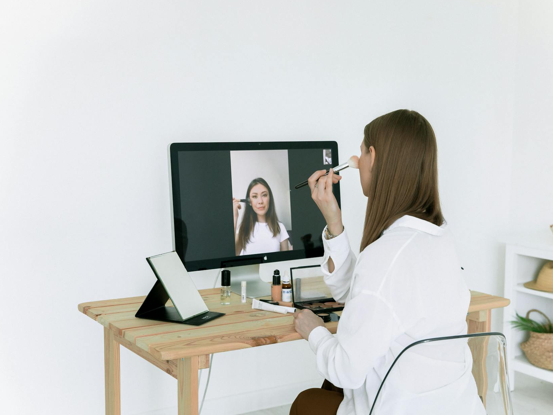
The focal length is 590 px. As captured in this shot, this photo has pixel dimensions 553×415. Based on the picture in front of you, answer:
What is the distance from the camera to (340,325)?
1308mm

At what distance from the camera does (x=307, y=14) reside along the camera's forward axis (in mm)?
2702

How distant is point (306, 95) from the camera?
8.93 feet

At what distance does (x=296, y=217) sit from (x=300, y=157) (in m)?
0.22

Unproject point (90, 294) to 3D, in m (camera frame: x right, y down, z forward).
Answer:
(-0.72, 0.34, 2.32)

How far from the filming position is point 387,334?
4.01ft

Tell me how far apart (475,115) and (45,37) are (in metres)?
2.21

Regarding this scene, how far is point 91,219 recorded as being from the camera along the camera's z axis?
2.31 meters

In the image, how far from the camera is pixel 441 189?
313 cm

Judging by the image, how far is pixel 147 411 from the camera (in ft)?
8.08

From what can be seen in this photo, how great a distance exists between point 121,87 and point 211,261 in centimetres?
82

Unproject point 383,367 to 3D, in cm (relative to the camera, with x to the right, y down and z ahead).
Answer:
(24, 35, 130)

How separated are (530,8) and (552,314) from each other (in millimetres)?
1685

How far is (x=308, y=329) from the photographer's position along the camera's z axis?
5.00ft

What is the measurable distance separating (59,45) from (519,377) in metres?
2.78

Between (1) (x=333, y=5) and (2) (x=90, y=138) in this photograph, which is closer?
(2) (x=90, y=138)

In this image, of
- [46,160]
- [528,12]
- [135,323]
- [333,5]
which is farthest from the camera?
[528,12]

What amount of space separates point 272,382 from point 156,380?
0.56 m

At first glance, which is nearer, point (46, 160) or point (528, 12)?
point (46, 160)

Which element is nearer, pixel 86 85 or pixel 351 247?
pixel 86 85

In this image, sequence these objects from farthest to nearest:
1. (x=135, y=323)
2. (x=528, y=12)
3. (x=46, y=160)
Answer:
1. (x=528, y=12)
2. (x=46, y=160)
3. (x=135, y=323)

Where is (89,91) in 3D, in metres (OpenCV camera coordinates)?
(-0.71, -0.44, 2.26)

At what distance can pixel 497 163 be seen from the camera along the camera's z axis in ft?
11.0
